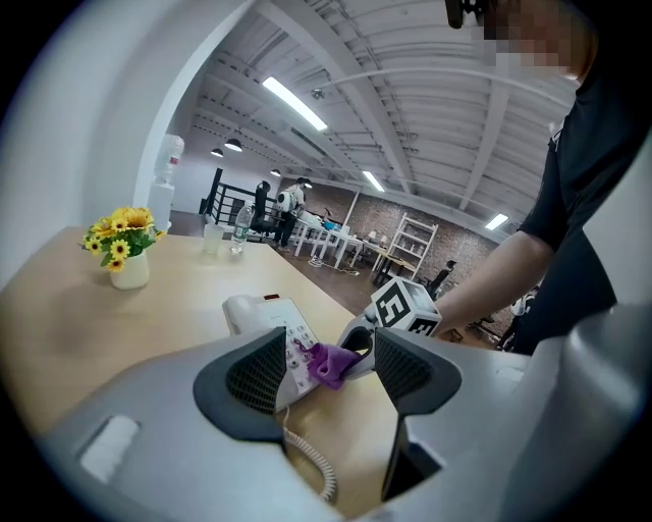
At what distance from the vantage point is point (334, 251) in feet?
15.704

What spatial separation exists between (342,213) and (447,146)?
12.948 ft

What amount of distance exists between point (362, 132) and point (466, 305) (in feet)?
12.587

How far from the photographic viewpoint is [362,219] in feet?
17.565

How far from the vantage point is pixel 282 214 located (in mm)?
3223

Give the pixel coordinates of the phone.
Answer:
[267, 325]

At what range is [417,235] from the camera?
14.743ft

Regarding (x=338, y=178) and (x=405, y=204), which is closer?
(x=405, y=204)

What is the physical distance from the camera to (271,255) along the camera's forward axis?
2.512 ft

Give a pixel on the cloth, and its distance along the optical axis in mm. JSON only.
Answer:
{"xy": [329, 362], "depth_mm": 209}

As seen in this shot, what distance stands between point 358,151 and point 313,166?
2070 mm

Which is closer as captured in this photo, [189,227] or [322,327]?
[322,327]

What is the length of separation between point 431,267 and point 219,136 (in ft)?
26.460

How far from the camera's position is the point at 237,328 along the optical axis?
221 mm

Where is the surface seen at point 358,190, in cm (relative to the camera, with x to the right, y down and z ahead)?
(112.3, -252.0, 535.3)

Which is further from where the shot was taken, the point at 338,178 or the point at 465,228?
the point at 338,178

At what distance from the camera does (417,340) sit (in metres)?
0.065

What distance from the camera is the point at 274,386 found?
6.9 cm

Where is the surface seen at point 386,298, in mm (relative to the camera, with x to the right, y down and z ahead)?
(84, 57, 207)
